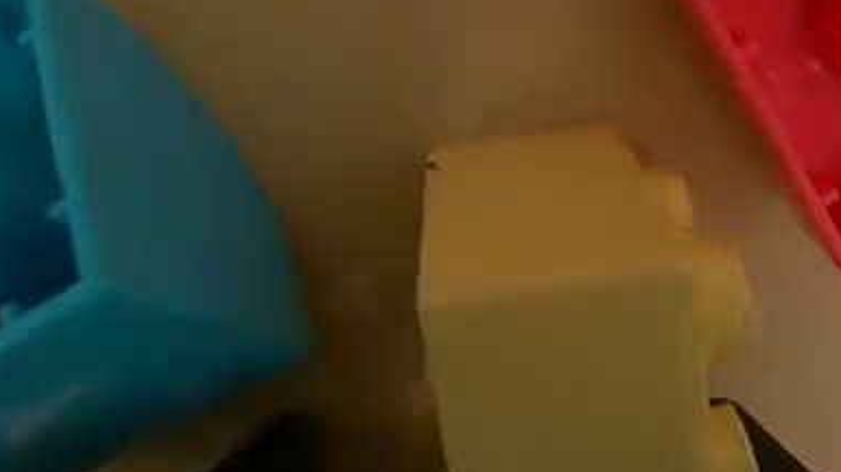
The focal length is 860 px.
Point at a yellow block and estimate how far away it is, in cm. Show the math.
Location: (577, 311)
Edge pixels: (438, 404), (706, 391)
Size in pixels = √((706 − 438)² + (404 − 391)²) = 268 px
True size ≈ 2.0 cm
Distance from the camera = focal length × true size ÷ size in pixels = 860 × 2.0 ÷ 268 = 6.4 cm
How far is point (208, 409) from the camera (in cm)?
9.5
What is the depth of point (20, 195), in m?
0.070
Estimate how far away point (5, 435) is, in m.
0.072
